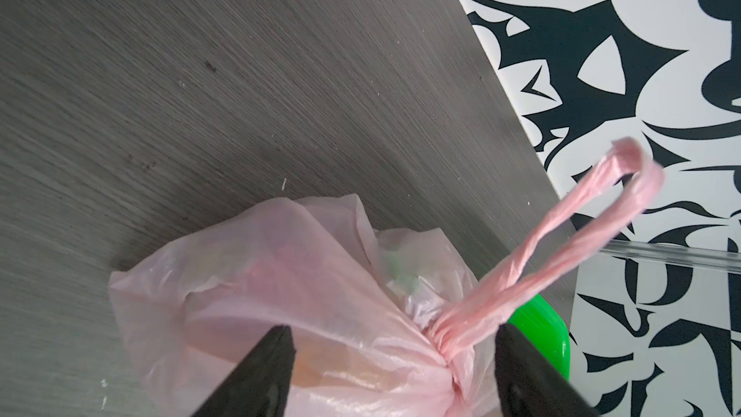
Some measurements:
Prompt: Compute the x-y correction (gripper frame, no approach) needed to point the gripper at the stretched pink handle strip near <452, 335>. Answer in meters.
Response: You'd move 0.038 m to the right and 0.072 m down.

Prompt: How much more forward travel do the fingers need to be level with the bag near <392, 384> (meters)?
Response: That'd be 0.037 m.

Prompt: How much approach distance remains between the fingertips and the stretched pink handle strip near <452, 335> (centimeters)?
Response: The stretched pink handle strip near <452, 335>: 5.6 cm.

